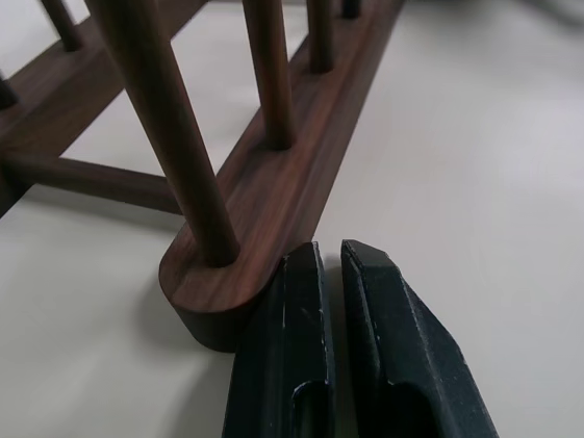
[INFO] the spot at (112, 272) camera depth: 119 mm.
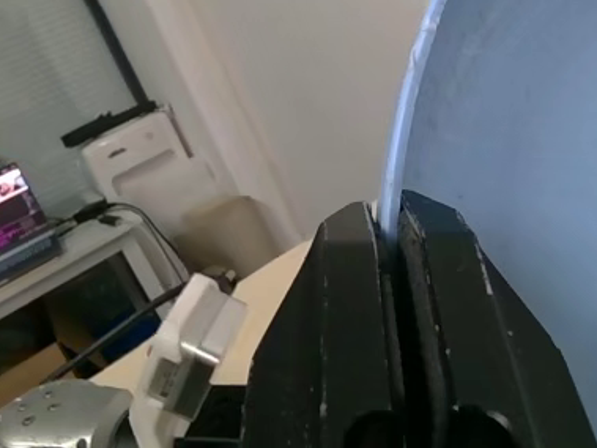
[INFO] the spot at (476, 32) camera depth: 111 mm.
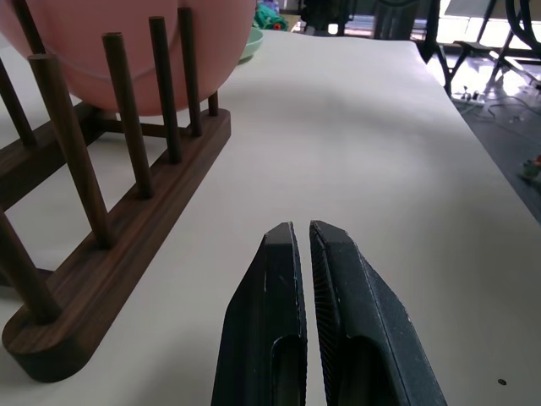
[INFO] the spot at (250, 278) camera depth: 76 mm.
